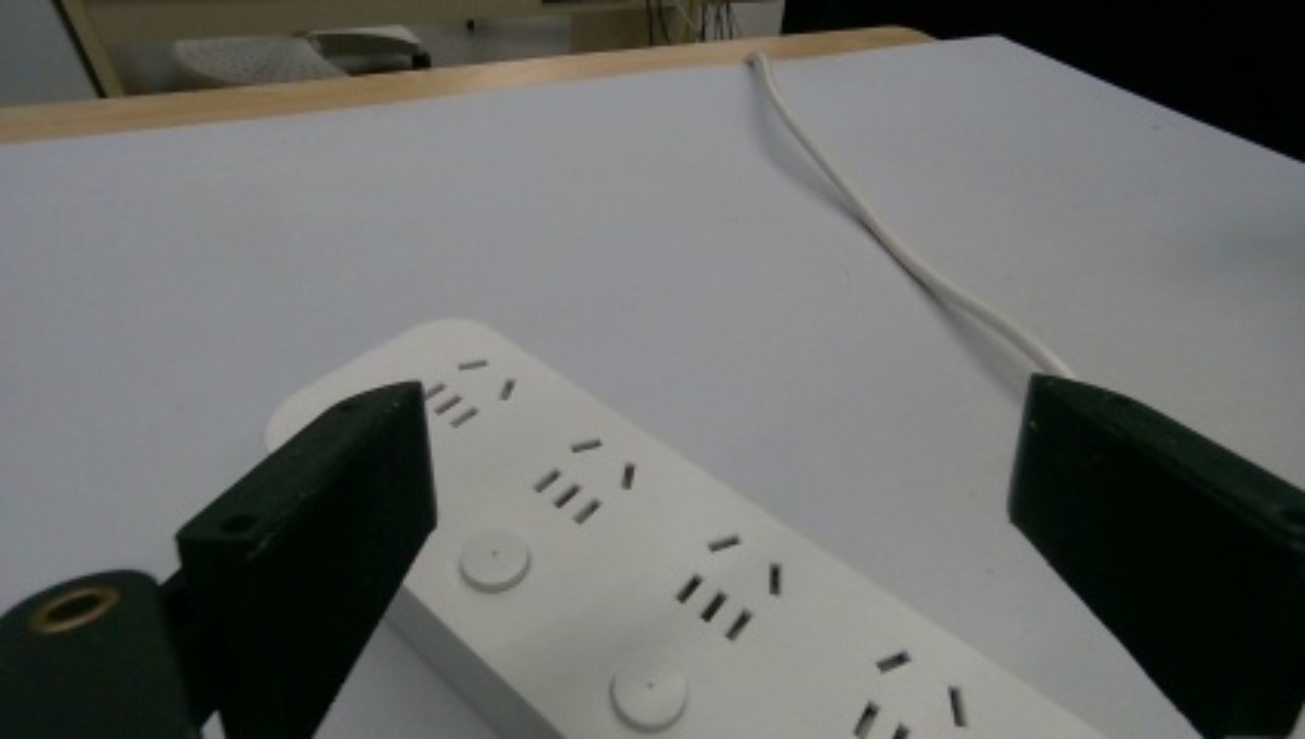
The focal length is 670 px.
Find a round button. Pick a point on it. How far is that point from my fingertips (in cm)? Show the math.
Where the fingertips would meet: at (709, 414), depth: about 11.4 cm
Round button: at (497, 552), depth: about 14.3 cm
Ahead = object depth - fingertip depth = 14.3 - 11.4 = 2.9 cm
Right of the fingertips: about -4.3 cm
Down from the fingertips: about 3.2 cm
Straight-line distance = sqrt(ahead^2 + right^2 + down^2) = sqrt(2.9^2 + (-4.3)^2 + 3.2^2) = 6.1 cm
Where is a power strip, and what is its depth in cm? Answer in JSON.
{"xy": [617, 608], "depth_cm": 13.9}
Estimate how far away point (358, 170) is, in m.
0.309
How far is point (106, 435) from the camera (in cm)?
19.0
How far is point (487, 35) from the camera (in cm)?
192.5
